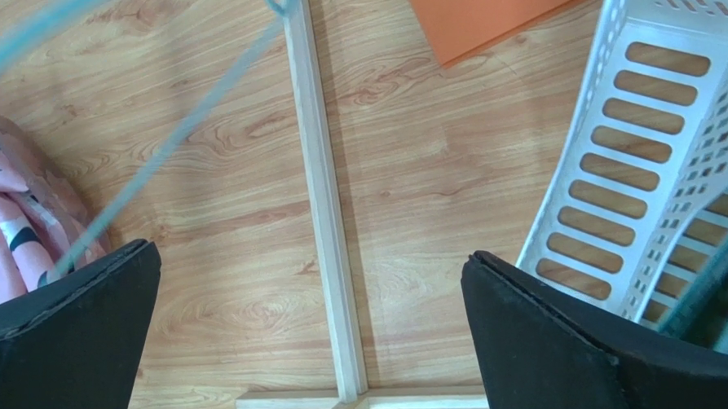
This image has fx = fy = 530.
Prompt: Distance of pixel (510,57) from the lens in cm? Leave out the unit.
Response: 48

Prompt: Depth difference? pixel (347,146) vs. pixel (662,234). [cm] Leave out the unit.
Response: 13

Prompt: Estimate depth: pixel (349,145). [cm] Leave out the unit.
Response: 53

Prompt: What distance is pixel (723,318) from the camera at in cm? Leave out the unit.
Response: 16

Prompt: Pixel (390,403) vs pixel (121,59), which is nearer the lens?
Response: pixel (390,403)

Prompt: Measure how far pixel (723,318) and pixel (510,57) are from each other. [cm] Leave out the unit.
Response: 36

